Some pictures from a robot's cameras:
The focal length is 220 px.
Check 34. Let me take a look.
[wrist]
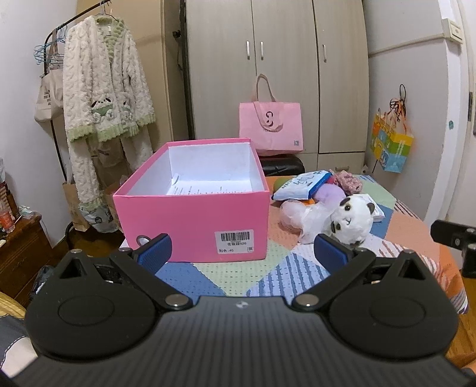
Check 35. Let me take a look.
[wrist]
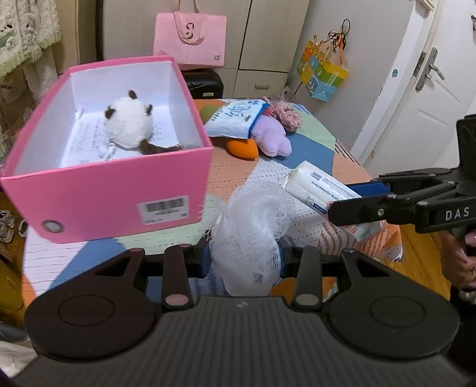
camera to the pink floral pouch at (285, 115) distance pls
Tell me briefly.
I'd say 39.5 centimeters.
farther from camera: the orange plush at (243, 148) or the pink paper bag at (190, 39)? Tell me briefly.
The pink paper bag is deeper.
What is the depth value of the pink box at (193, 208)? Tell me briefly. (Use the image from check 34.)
Maybe 26.4 centimeters.
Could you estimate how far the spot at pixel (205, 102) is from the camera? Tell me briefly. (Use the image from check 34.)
I'd say 113.0 centimeters.
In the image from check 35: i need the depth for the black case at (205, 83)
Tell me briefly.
The black case at (205, 83) sits about 89.0 centimeters away.
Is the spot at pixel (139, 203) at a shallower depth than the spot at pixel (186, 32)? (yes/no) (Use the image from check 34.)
yes
